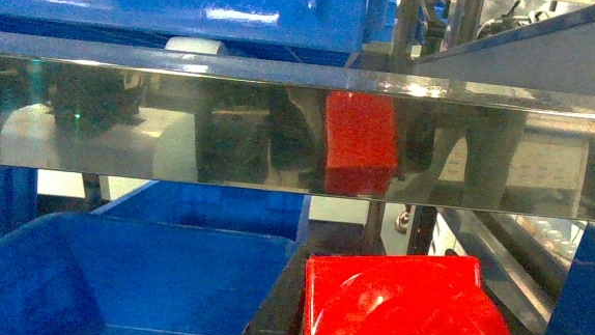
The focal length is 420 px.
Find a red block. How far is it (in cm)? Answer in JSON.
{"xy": [406, 332], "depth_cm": 6.3}
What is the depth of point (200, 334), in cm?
57.4
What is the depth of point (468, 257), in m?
0.07
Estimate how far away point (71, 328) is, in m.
0.56
